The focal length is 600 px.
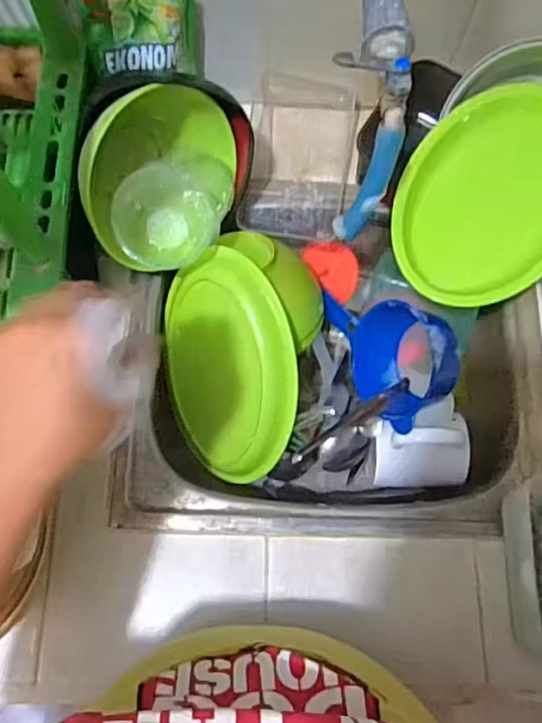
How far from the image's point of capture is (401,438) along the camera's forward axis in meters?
0.601

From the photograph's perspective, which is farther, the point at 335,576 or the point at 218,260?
the point at 218,260

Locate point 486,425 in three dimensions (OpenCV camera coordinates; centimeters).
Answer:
(24.9, 7.6, 69.0)

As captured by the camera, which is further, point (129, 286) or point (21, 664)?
point (129, 286)

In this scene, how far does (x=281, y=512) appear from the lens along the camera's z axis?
58.4 cm

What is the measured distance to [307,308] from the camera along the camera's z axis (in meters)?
0.652

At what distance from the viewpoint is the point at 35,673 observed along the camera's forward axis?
51.6 cm

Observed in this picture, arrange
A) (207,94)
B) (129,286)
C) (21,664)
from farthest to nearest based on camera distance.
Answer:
(129,286) > (207,94) > (21,664)

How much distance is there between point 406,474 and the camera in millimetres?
610

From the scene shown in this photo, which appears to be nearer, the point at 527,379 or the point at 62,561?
the point at 62,561

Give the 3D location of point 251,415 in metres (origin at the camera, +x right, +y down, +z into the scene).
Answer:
(-0.020, 0.056, 0.604)

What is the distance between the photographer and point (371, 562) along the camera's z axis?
0.553 meters

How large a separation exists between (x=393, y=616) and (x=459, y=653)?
0.068 metres

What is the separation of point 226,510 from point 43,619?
187 mm

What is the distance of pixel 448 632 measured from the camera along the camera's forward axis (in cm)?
54.2

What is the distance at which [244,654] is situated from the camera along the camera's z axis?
41.1 cm

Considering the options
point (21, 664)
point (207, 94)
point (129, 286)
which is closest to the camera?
point (21, 664)

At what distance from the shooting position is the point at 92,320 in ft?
1.078

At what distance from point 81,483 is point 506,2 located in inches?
24.22

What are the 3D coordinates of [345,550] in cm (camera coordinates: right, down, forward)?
(7.0, 17.8, 55.7)

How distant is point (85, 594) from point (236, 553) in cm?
14.1

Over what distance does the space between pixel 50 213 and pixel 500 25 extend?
48.1 centimetres

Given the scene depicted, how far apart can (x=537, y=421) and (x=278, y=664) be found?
371 millimetres
